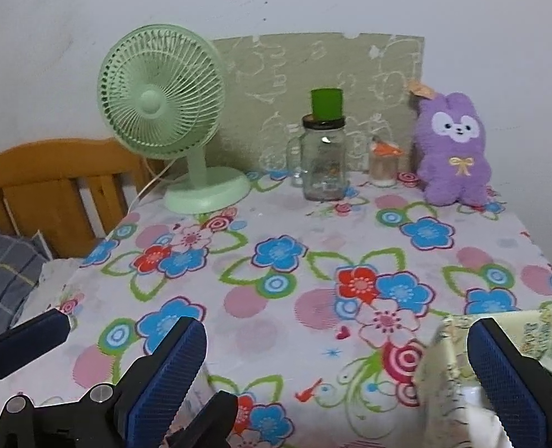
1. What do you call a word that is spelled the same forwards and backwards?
It is called a palindrome, such as "level".
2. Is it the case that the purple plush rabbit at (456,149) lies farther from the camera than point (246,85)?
no
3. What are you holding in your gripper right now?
Nothing that I can see.
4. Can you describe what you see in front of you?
I see a table covered with a white cloth printed with colourful flowers, and on it are a pale green fan, a glass jar with something green on top, a smaller clear container and a purple plush toy. A patterned board leans behind them against a pale wall, with a wooden chair or bench back at the left. Black gripper parts show at the lower left and lower right, and a fabric-lined basket or box is at the right edge.
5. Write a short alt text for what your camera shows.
A robot gripper's view of a floral-covered table with a pale green fan, a glass jar and a purple plush toy.
